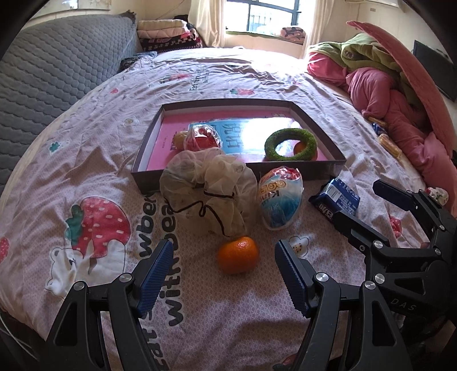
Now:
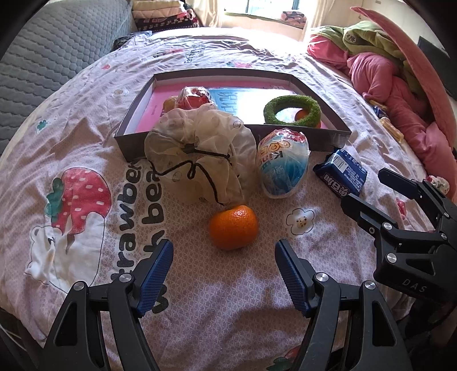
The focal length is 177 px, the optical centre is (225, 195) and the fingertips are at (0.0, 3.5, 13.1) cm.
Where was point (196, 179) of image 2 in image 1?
[206, 216]
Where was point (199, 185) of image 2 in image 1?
[208, 221]
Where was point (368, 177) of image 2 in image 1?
[362, 201]
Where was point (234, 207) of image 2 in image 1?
[238, 238]
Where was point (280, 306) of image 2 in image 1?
[277, 319]
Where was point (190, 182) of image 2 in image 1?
[201, 218]
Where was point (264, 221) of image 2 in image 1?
[264, 248]
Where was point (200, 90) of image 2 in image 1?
[207, 129]
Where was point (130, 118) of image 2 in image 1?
[143, 152]
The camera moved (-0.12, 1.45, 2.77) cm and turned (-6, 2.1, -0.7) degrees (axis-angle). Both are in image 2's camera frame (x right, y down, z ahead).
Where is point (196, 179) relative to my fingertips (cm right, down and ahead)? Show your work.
In image 1: (206, 216)
Lens distortion: small
Without the rotation = (206, 216) rotated by (6, -2.1, 0.7) degrees = (199, 197)
Shift in y = 197 − 179 = 18 px
Pixels from centre = 197 − 195 = 2 px
Depth = (focal length × move down − pixels from centre × move ahead) / shift = (177 × 1.45 − 2 × 2.77) / 18 = (256.65 − 5.54) / 18 = 251.11 / 18 = 14.0 cm
Right of the camera = (x − centre x) × depth / focal length = (196 − 225) × 14.0 / 177 = -2.3 cm
Down from the camera = (y − centre y) × depth / focal length = (179 − 195) × 14.0 / 177 = -1.3 cm
From the fingertips = (right, down, depth) − fingertips = (-2.3, -1.3, 14.0) − (0.0, 3.5, 13.1) = (-2.3, -4.8, 0.9) cm
Between the fingers? no
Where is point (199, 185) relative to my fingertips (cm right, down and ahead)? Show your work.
In image 1: (208, 221)
Lens distortion: small
Without the rotation = (208, 221) rotated by (6, -2.1, 0.7) degrees = (201, 202)
Shift in y = 202 − 185 = 17 px
Pixels from centre = 202 − 195 = 7 px
Depth = (focal length × move down − pixels from centre × move ahead) / shift = (177 × 1.45 − 7 × 2.77) / 17 = (256.65 − 19.39) / 17 = 237.26 / 17 = 14.0 cm
Right of the camera = (x − centre x) × depth / focal length = (199 − 225) × 14.0 / 177 = -2.1 cm
Down from the camera = (y − centre y) × depth / focal length = (185 − 195) × 14.0 / 177 = -0.8 cm
From the fingertips = (right, down, depth) − fingertips = (-2.1, -0.8, 14.0) − (0.0, 3.5, 13.1) = (-2.1, -4.3, 0.9) cm
Between the fingers? no
